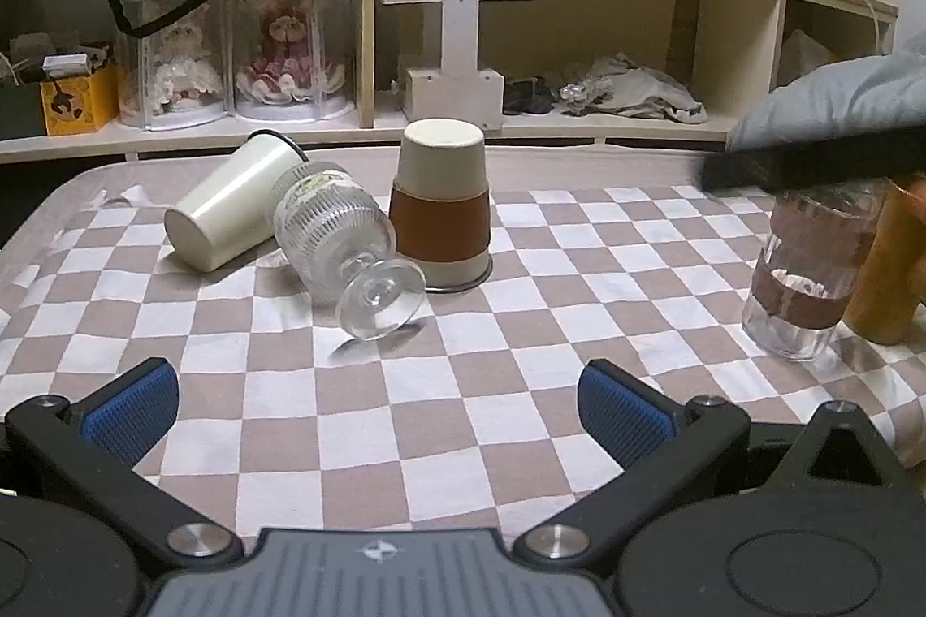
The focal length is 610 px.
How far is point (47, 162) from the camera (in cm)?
83.9
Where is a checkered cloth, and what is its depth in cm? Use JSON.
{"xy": [449, 423], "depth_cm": 30.8}
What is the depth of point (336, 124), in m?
0.857
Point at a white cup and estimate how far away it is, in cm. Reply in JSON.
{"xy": [218, 221], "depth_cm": 41.9}
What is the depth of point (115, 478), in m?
0.072
